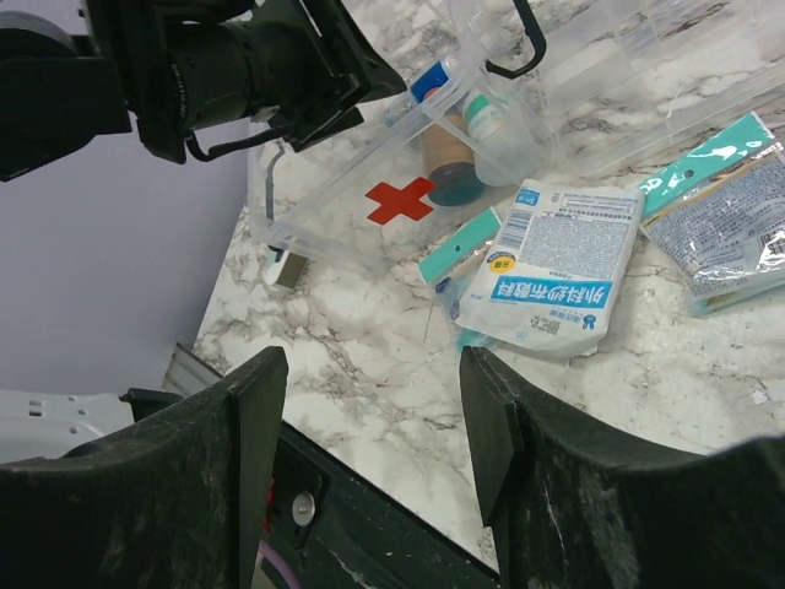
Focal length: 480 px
In the camera's view, should the gripper head right or left to get from the red cross to the teal pack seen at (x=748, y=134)?
Right.
If a spotlight sweeping sideways lit the red cross first and then the teal pack, which way was it moving, left or right?
Right.
